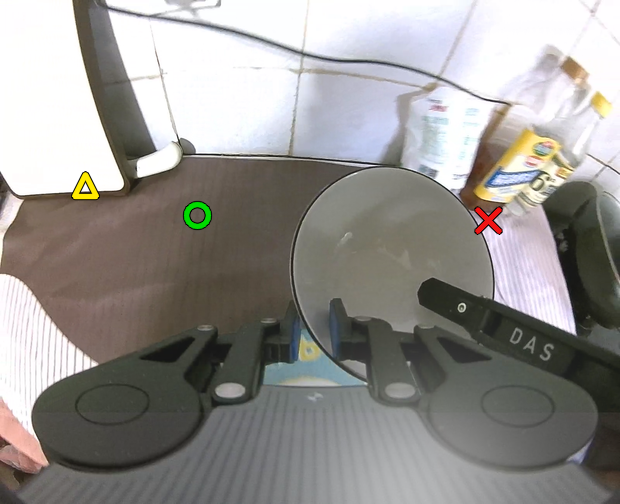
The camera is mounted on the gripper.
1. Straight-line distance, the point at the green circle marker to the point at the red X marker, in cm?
I'd say 39.0 cm.
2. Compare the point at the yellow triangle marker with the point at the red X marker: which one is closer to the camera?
That's the point at the yellow triangle marker.
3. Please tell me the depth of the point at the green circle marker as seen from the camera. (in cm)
Approximately 31.1 cm.
